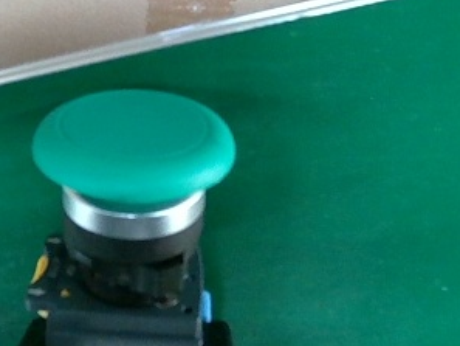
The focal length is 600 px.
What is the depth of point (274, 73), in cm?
14.2
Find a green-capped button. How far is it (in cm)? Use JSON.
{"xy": [129, 148], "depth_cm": 12.0}
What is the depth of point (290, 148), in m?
0.149
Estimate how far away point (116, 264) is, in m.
0.124
